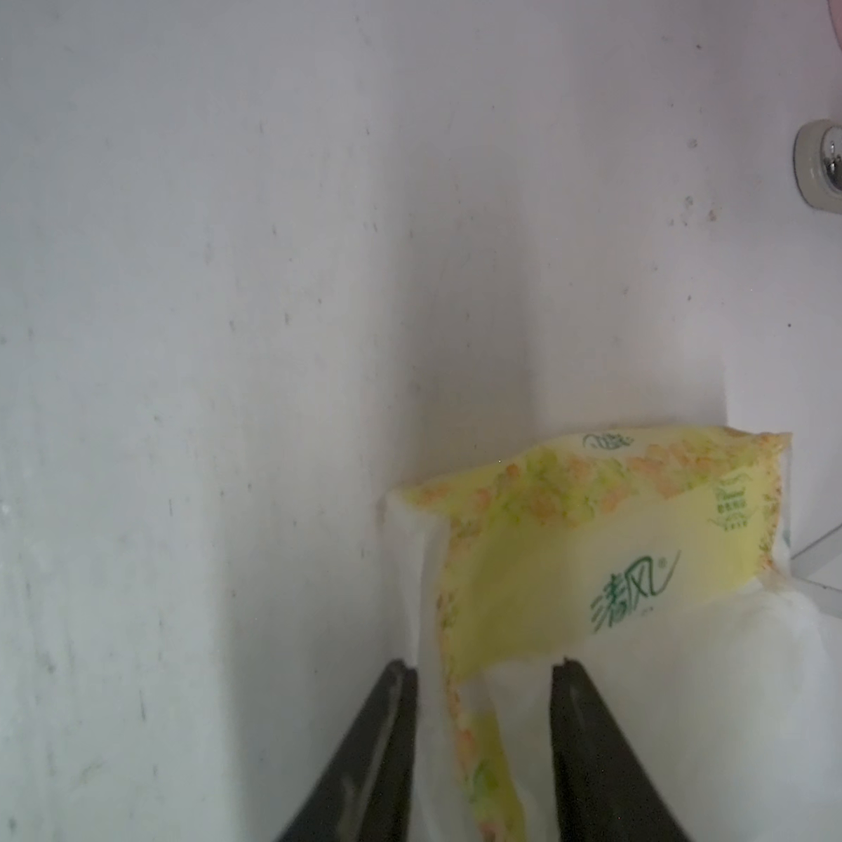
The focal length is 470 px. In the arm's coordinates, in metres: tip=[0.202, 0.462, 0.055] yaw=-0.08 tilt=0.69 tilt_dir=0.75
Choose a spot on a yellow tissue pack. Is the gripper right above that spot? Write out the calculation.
Yellow tissue pack: at (619, 524)
Where the gripper would land: (467, 675)
Error right in the picture: about 0.039 m
Error up in the picture: about 0.027 m
Picture right, in the arm's axes = (cos(yaw), sin(yaw)) = (cos(-0.08), sin(-0.08)) = (0.997, -0.080)
Picture up, in the arm's axes = (-sin(yaw), cos(yaw)) = (0.080, 0.997)
Move = error right * picture right + error up * picture up = 0.039 * (0.997, -0.080) + 0.027 * (0.080, 0.997) = (0.041, 0.024) m
Target = tip + move = (0.202, 0.462) + (0.041, 0.024) = (0.243, 0.486) m
Distance to move = sqrt(0.041^2 + 0.024^2) = 0.048 m
Lined up (within 0.02 m)? 0.048 >= 0.02, so no
